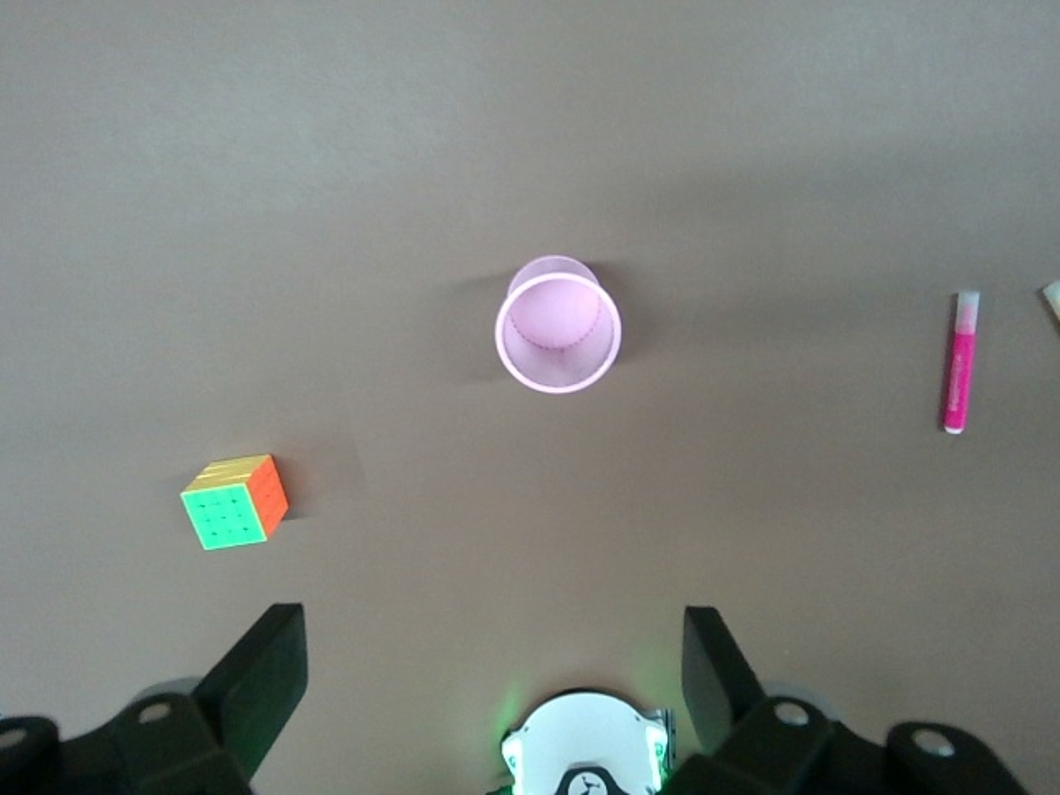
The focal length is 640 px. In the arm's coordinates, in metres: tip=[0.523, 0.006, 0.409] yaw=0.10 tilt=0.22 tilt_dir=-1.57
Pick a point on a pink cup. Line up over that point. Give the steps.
Pink cup: pixel (560, 325)
Going straight down, the gripper lands at: (532, 333)
Offset right in the picture: about 0.025 m
Offset up in the picture: about 0.006 m
Picture right, in the arm's axes = (cos(yaw), sin(yaw)) = (cos(0.10), sin(0.10)) = (0.995, 0.100)
Picture up, in the arm's axes = (-sin(yaw), cos(yaw)) = (-0.100, 0.995)
Move = offset right * picture right + offset up * picture up = 0.025 * (0.995, 0.100) + 0.006 * (-0.100, 0.995) = (0.024, 0.008) m
Goal = tip + move = (0.523, 0.006) + (0.024, 0.008) = (0.547, 0.014) m
Length of the move = sqrt(0.024^2 + 0.008^2) = 0.025 m
Lined up before the move (within 0.02 m)? 0.025 >= 0.02, so no
